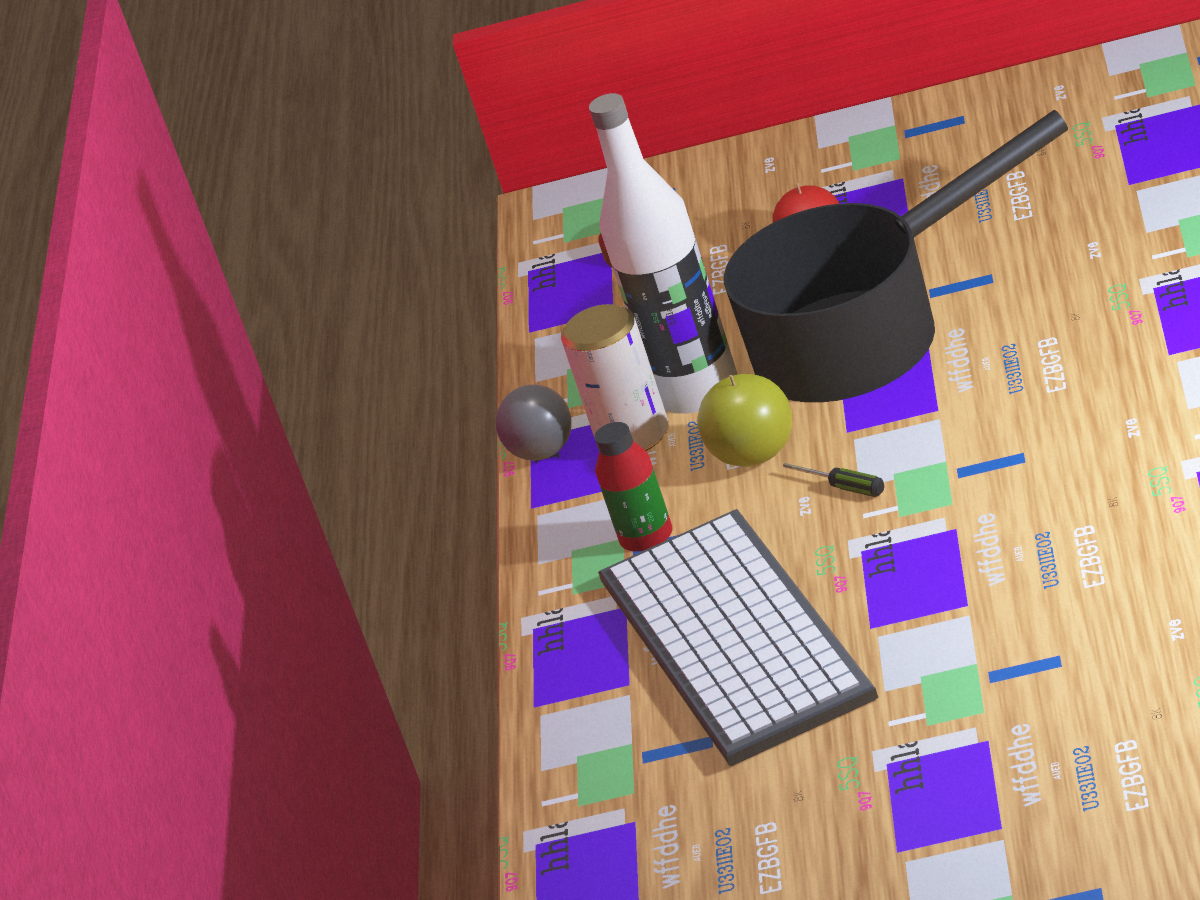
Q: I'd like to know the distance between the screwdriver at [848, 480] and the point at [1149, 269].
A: 0.37 m
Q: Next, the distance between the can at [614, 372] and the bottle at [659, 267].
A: 0.10 m
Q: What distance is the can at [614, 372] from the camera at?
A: 3.76 m
